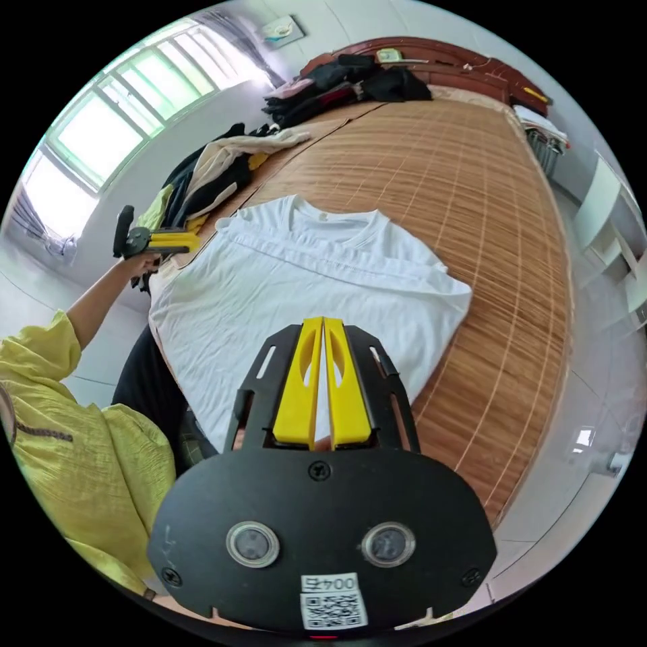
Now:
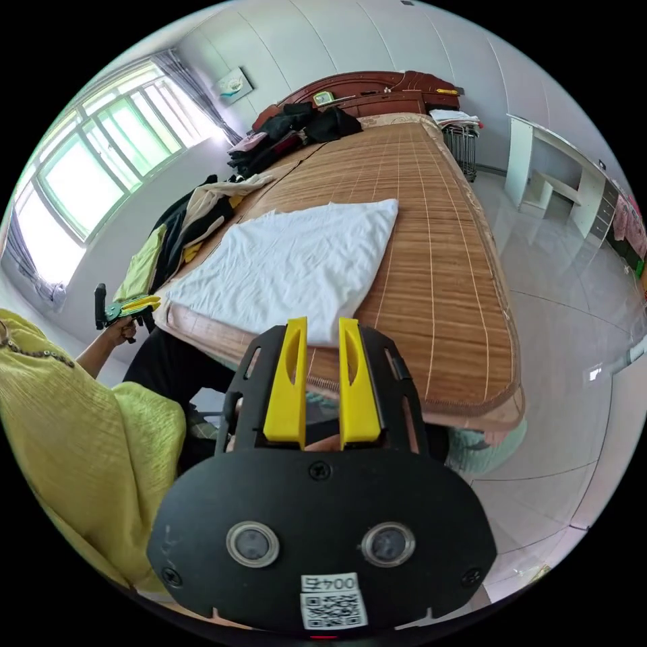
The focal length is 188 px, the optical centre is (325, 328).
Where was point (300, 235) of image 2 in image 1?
[317, 264]
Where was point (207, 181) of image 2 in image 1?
[229, 133]
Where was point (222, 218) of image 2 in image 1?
[234, 185]
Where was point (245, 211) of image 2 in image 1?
[264, 181]
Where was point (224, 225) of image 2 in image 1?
[237, 195]
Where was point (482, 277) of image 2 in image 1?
[521, 455]
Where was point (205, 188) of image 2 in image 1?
[221, 143]
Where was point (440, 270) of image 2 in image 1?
[484, 433]
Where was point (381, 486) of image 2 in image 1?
on the gripper
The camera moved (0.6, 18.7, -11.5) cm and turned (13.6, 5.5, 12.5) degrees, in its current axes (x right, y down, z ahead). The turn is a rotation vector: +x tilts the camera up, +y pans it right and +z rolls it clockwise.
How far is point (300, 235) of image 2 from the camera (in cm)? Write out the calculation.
In image 1: (317, 264)
Lens distortion: too large to triangulate
Estimated depth ≈ 39.1 cm
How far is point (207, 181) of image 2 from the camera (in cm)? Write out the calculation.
In image 1: (229, 133)
Lens distortion: too large to triangulate
Estimated depth ≈ 78.5 cm
